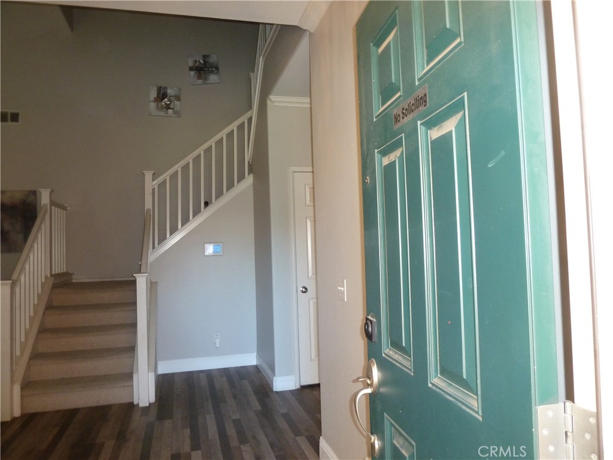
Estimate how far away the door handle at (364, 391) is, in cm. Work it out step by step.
Edges: (371, 358), (372, 456)
Actual span ≈ 31.0 cm
Apparent span = √((372 - 371)² + (456 - 358)²) = 98 px
Focal length ≈ 440 px
Depth = focal length × actual span / apparent span = 440 × 31.0 / 98 = 139.2 cm
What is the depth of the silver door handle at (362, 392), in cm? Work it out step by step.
Edges: (371, 358), (372, 456)
Actual span ≈ 30.9 cm
Apparent span = √((372 - 371)² + (456 - 358)²) = 98 px
Depth = focal length × actual span / apparent span = 440 × 30.9 / 98 = 138.7 cm
